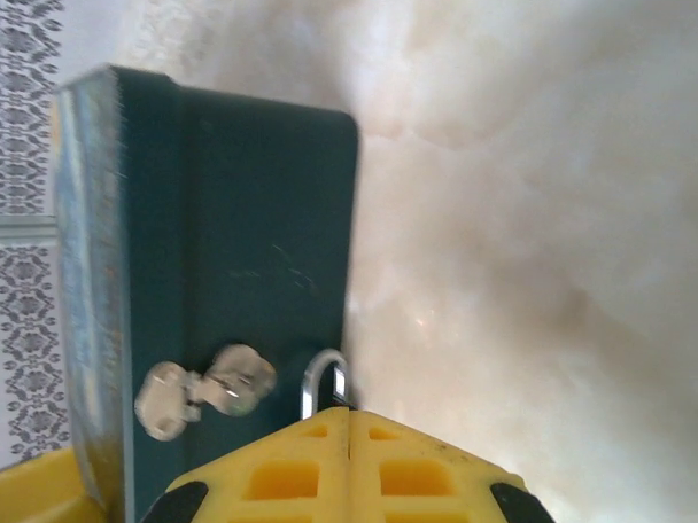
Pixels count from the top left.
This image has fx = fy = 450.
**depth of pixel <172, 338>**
Around 12.4 centimeters.

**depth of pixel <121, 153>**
Around 10.6 centimeters.

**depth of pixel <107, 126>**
Around 11.2 centimeters.

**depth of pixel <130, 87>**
Around 10.6 centimeters.

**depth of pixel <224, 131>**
Around 12.2 centimeters.

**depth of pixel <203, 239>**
Around 12.6 centimeters.

